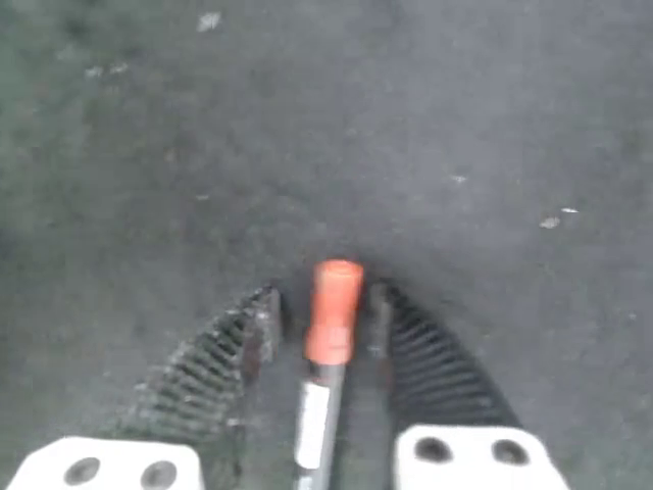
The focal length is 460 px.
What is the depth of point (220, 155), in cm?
10.5
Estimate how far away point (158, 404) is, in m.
0.09
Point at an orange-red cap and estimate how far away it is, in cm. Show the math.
Position in the image: (339, 278)
Edge pixels: (327, 363), (340, 260)
Size in the image = √((340 − 327)² + (363 − 260)²) = 104 px
True size ≈ 2.7 cm
Distance = focal length × true size ÷ size in the image = 460 × 2.7 ÷ 104 = 11.9 cm
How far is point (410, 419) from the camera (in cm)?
8.6
